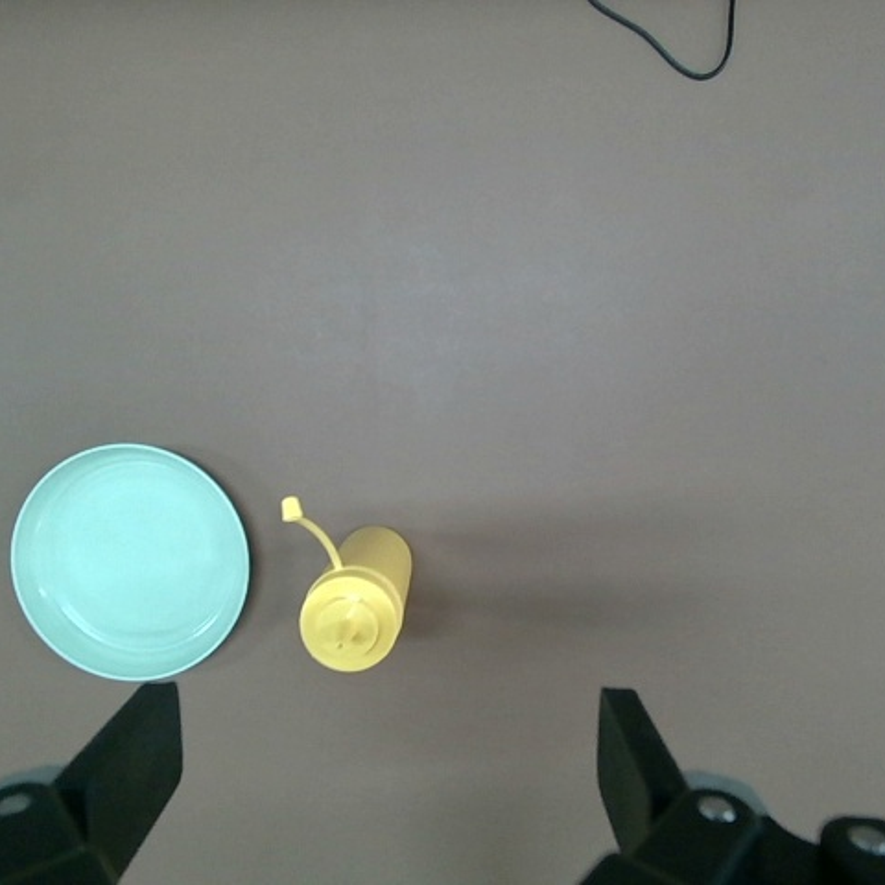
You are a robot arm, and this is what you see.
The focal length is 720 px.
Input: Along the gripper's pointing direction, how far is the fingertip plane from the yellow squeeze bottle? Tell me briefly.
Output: 265 millimetres ahead.
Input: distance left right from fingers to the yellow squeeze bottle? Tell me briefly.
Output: Best guess: 41 millimetres to the left.
